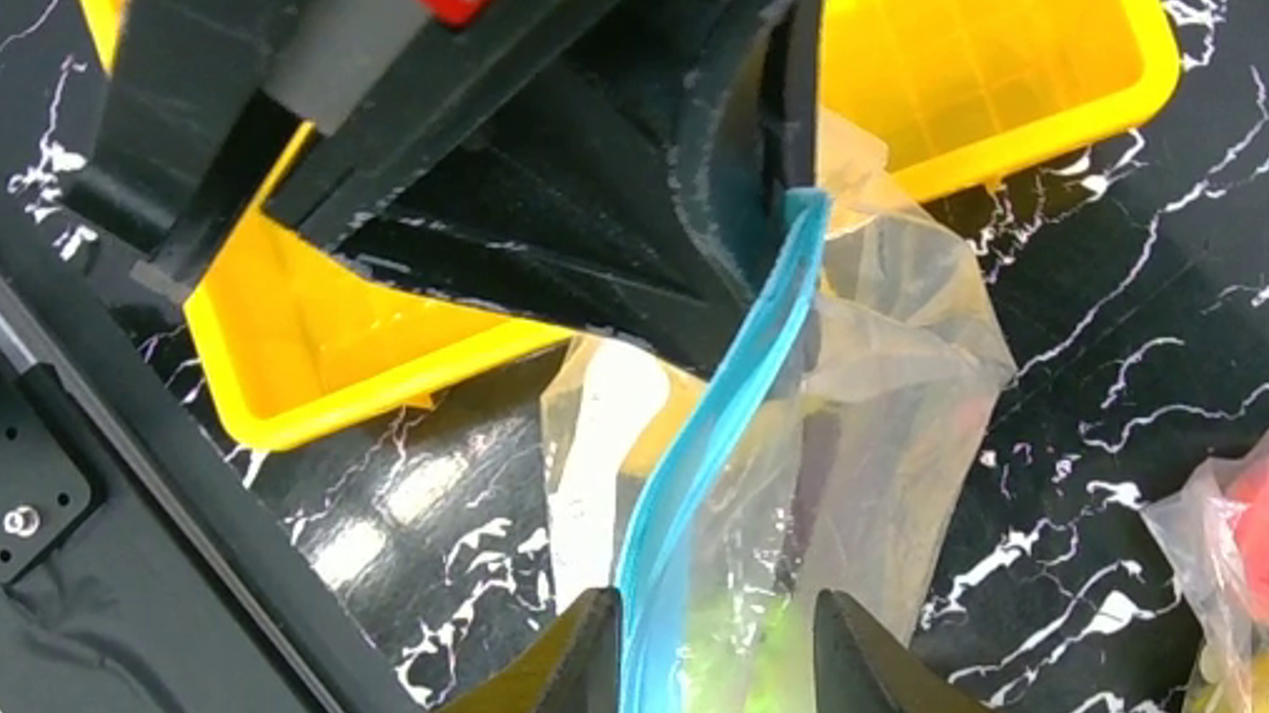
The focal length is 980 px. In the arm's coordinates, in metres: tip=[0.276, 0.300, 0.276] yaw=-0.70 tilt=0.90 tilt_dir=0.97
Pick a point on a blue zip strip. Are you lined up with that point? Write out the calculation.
Blue zip strip: at (652, 574)
Going straight down, the gripper lands at: (727, 601)
Error right in the picture ≈ -0.011 m
Error up in the picture ≈ 0.005 m
Picture right, in the arm's axes = (cos(yaw), sin(yaw)) = (cos(-0.70), sin(-0.70)) = (0.765, -0.644)
Picture up, in the arm's axes = (-sin(yaw), cos(yaw)) = (0.644, 0.765)
Move = error right × picture right + error up × picture up = -0.011 × (0.765, -0.644) + 0.005 × (0.644, 0.765) = (-0.005, 0.011) m
Goal = tip + move = (0.276, 0.300) + (-0.005, 0.011) = (0.271, 0.311) m
Distance to move = √((-0.005)² + 0.011²) = 0.012 m
Lined up (within 0.02 m)? 0.012 < 0.02, so yes
